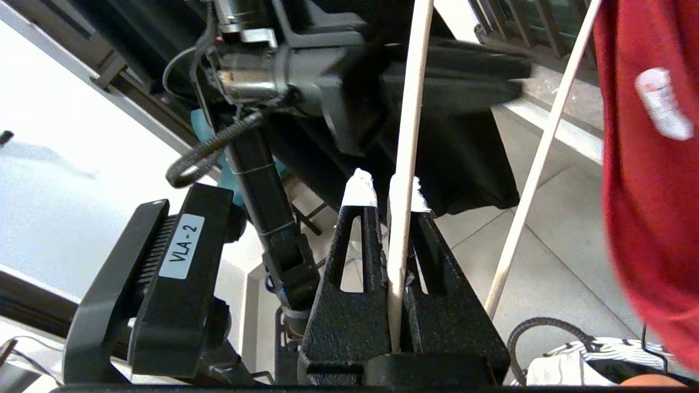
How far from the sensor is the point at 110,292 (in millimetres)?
133

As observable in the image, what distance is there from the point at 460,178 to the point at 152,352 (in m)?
0.501

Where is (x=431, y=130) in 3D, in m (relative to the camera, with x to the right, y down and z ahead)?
(0.113, -0.096, 0.500)

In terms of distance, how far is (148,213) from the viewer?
177 millimetres

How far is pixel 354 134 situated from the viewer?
8.59 inches

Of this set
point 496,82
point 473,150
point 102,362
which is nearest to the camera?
point 102,362

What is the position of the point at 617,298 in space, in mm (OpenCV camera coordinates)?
(602, 226, 788)

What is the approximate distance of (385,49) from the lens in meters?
0.219

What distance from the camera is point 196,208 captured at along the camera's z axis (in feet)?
0.588

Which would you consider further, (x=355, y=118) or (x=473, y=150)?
(x=473, y=150)

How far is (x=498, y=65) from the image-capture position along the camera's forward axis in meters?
0.182

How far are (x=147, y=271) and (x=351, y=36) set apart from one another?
0.167 metres

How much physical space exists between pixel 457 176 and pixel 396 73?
14.56 inches

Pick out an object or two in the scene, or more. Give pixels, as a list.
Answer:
- thin cream-white wire hanger (407, 136)

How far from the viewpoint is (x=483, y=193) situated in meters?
0.569

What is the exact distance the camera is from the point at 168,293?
0.447 feet

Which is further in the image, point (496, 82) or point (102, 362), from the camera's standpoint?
point (496, 82)

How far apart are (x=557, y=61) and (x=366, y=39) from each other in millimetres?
954
